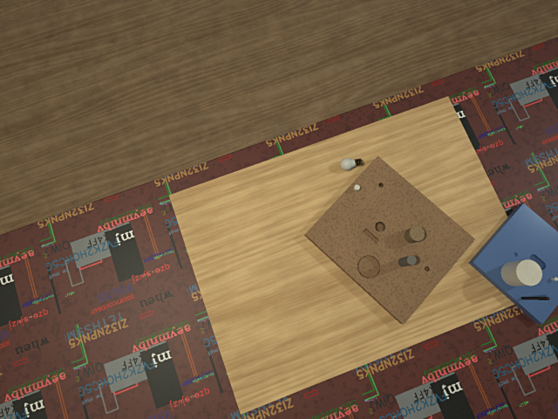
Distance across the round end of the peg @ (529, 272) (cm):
3.7 centimeters
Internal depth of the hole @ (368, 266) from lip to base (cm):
0.8 centimeters
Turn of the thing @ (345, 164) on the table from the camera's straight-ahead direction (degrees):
78°
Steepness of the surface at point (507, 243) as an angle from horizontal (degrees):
0°
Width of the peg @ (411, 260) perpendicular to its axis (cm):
1.4 centimeters
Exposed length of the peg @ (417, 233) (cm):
2.7 centimeters
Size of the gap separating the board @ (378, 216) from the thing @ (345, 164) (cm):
0.9 centimeters
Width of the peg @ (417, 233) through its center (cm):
2.3 centimeters
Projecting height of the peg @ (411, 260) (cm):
4.4 centimeters
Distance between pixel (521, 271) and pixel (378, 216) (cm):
21.7 centimeters
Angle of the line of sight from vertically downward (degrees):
12°
